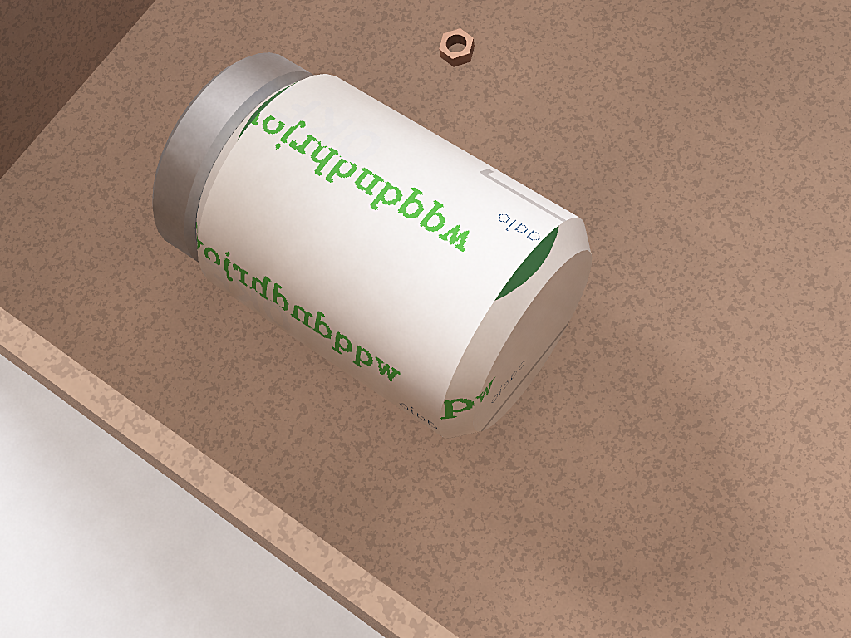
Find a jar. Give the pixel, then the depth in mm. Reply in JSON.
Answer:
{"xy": [371, 240], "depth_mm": 296}

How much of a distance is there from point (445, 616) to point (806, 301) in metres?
0.132

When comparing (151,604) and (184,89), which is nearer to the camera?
(151,604)

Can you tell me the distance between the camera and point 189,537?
1.132ft

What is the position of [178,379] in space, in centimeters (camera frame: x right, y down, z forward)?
(-7.2, 1.7, 35.9)

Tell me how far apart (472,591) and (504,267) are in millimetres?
93

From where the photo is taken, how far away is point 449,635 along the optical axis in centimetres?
16.1

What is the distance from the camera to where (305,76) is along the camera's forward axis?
334mm

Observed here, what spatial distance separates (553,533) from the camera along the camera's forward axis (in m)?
0.331

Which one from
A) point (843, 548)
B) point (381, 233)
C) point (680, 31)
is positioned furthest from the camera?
point (680, 31)

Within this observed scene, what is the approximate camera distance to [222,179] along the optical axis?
1.015 ft

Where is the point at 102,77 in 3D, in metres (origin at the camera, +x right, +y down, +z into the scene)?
(-0.104, -0.078, 0.399)

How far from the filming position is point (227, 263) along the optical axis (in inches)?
12.49

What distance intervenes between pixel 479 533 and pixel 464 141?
4.70 inches

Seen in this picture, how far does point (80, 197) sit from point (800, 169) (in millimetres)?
217

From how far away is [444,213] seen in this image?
29.6cm

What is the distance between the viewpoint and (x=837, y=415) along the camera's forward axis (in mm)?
334

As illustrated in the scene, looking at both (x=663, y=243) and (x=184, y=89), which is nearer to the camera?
(x=663, y=243)
